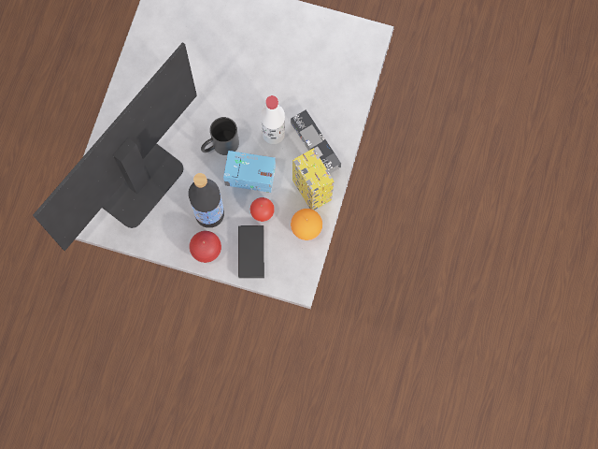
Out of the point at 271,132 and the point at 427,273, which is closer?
the point at 271,132

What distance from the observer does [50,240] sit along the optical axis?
3720mm

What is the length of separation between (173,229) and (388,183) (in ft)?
3.92

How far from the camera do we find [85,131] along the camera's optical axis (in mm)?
3822

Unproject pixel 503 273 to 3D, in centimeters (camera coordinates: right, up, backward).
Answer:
(69.8, -16.8, -370.0)

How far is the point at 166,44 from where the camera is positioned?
2911 millimetres

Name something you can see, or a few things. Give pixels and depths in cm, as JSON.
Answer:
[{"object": "bottle", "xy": [273, 121], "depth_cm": 269.1}, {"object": "mug", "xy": [222, 137], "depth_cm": 284.1}]

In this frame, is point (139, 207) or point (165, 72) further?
point (139, 207)

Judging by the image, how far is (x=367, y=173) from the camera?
3.79m

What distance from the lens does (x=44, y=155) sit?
3.80 metres

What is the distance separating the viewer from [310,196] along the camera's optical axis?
2689 mm

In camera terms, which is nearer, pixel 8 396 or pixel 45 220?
pixel 45 220

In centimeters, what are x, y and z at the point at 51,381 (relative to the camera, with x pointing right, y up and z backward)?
(-82.1, -52.0, -359.8)

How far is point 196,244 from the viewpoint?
8.849 ft

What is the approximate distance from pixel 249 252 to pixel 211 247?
10.1 cm

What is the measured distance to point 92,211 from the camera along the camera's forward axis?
267.3cm

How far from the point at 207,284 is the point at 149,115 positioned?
47.32 inches

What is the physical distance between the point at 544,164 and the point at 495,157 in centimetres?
17.1
